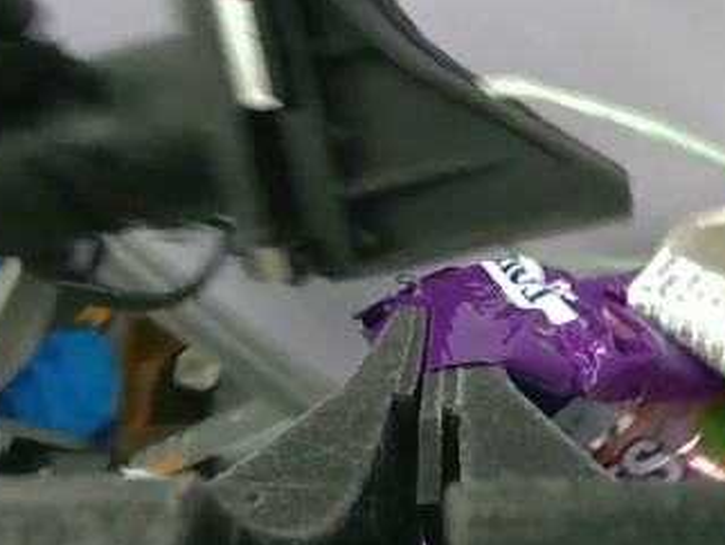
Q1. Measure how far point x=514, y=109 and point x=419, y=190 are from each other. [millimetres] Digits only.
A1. 34

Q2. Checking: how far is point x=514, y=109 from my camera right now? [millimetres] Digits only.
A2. 237

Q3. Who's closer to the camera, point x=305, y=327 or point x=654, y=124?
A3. point x=654, y=124

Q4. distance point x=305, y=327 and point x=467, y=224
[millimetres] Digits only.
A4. 545

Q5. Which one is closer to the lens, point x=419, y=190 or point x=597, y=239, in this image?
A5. point x=419, y=190

